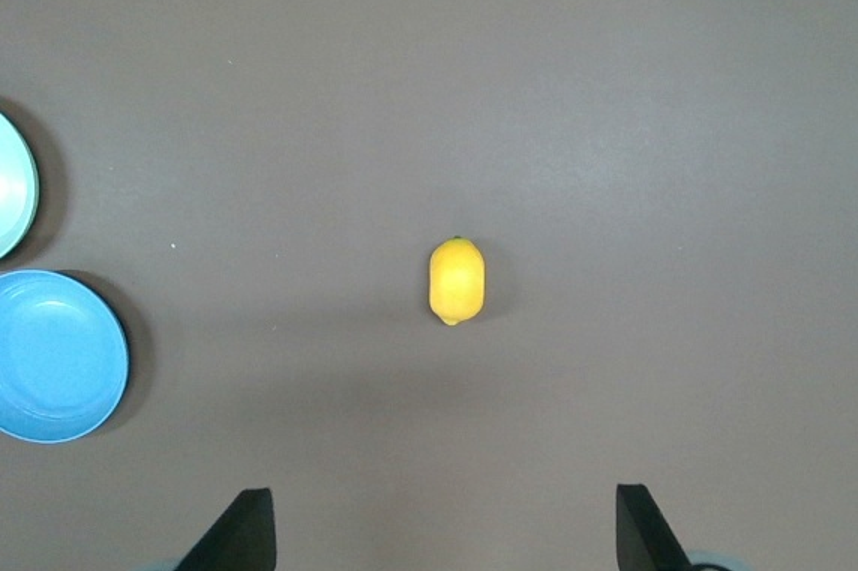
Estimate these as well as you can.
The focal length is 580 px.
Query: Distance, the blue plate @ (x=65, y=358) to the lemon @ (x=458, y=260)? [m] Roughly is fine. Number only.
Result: 0.47
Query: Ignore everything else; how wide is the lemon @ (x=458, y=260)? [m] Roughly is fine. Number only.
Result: 0.05
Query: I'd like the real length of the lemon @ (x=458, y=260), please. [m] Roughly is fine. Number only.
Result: 0.09
